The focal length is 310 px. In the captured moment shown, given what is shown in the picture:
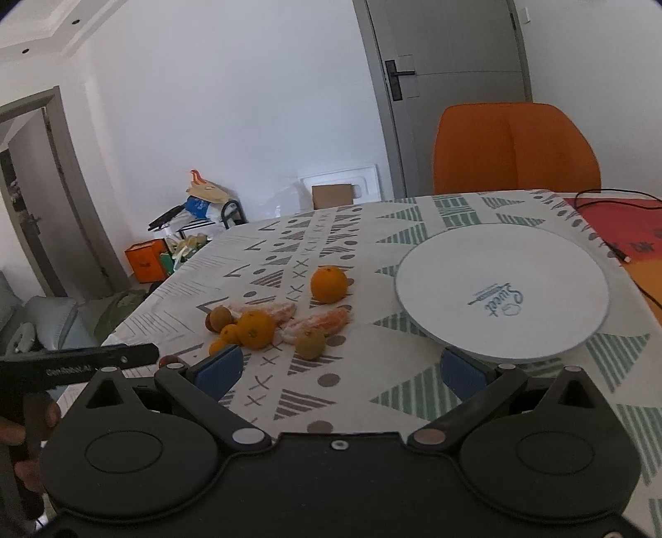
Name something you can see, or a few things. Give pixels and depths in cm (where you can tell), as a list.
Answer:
- lone orange (328, 284): 33.2 cm
- empty white plate (502, 289): 28.4 cm
- red mat (621, 228)
- black cable (612, 198)

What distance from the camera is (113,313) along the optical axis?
2067mm

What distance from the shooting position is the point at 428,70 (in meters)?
1.35

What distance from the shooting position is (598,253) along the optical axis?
0.895 ft

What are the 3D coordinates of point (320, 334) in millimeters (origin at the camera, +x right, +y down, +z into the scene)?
(-18, 54, 275)

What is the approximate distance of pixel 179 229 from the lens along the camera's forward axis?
6.345ft

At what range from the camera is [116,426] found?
0.05 m

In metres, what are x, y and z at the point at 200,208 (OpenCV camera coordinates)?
(-0.900, -0.423, 1.813)

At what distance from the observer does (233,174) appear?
189.5 cm

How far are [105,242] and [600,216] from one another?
306.9cm

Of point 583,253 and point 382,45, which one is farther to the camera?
point 382,45

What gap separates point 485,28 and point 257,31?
129.3cm

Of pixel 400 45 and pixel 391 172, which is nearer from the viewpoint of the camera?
pixel 400 45

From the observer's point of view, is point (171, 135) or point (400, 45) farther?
point (171, 135)

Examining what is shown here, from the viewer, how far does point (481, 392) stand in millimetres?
72

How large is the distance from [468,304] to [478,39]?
168.8cm

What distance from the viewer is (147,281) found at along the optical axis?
2363 mm

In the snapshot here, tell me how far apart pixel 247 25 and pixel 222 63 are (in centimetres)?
28.9
